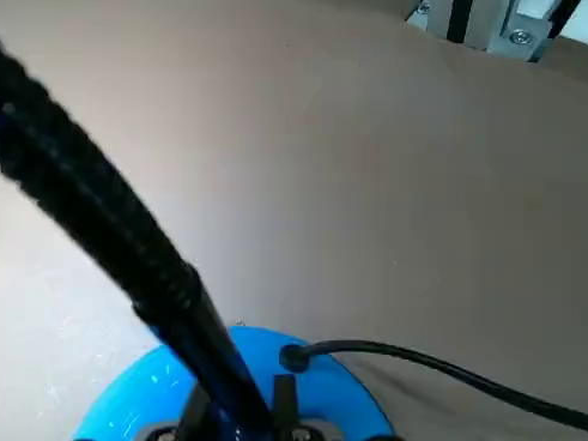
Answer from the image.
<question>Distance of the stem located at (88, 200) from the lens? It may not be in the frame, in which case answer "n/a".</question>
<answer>2.2in</answer>
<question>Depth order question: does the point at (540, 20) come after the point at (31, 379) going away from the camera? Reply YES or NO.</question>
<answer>YES</answer>
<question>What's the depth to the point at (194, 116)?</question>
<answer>11.0in</answer>
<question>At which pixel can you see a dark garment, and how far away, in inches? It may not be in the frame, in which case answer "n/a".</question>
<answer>n/a</answer>
